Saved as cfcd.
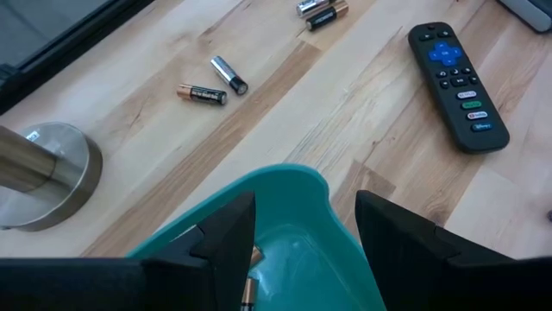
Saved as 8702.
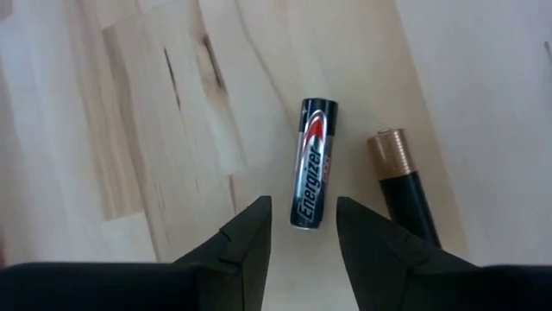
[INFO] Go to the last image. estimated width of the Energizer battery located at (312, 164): 13 millimeters.
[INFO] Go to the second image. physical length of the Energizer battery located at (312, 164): 49 millimeters.
